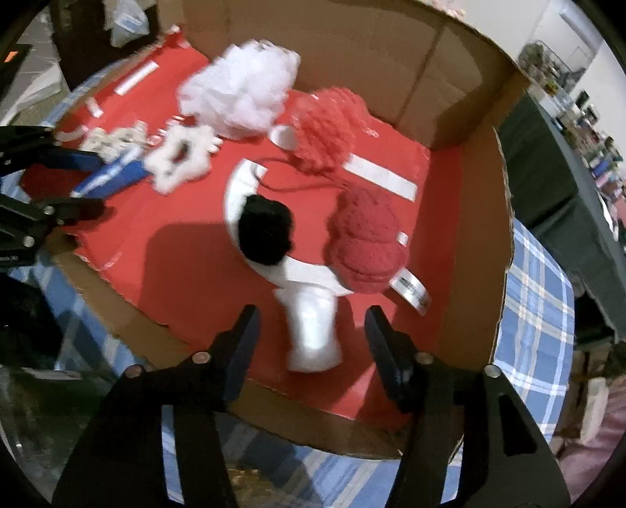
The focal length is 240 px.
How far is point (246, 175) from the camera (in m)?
0.169
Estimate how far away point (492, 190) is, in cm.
11.8
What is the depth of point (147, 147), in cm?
16.5
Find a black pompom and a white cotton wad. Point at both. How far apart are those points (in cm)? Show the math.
Black pompom: pixel (266, 221), depth ≈ 12.8 cm
White cotton wad: pixel (238, 96), depth ≈ 13.9 cm
Offset across the image ≈ 9.6 cm
Depth offset = 13.9 - 12.8 = 1.1 cm
Total distance = √(offset across the image² + depth offset²) = √(9.6² + 1.1²) = 9.7 cm
